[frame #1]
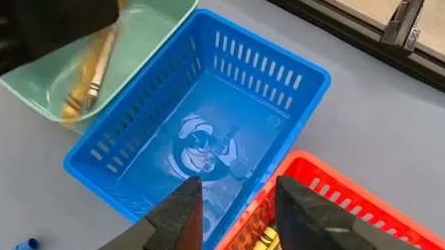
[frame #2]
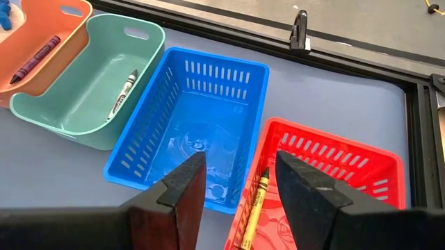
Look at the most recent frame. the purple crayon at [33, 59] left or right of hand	left
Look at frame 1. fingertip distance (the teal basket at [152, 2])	252 millimetres
